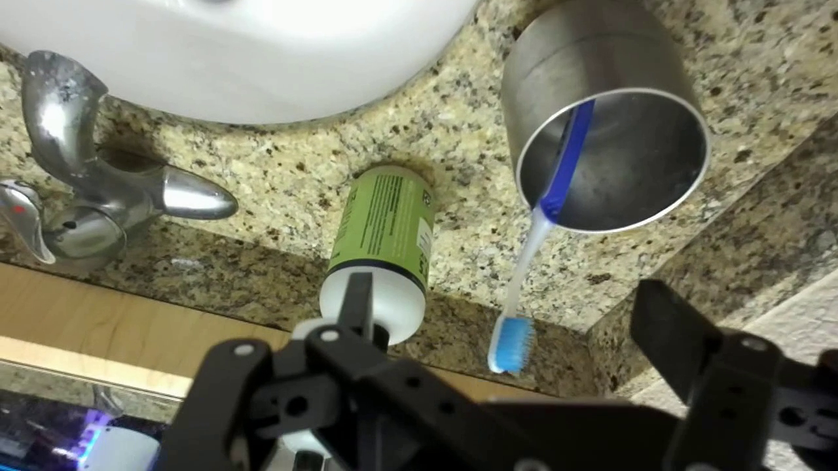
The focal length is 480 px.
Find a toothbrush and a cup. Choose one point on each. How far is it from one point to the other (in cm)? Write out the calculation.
Toothbrush: at (539, 225), depth ≈ 22.1 cm
Cup: at (586, 62), depth ≈ 19.9 cm
Gap in the image plane ≈ 6.9 cm
Depth gap = 22.1 − 19.9 = 2.2 cm
Straight-line distance = √(gap in the image plane² + depth gap²) = √(6.9² + 2.2²) = 7.2 cm
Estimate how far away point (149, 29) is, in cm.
32.3
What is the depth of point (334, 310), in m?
0.288
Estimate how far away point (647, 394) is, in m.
0.409
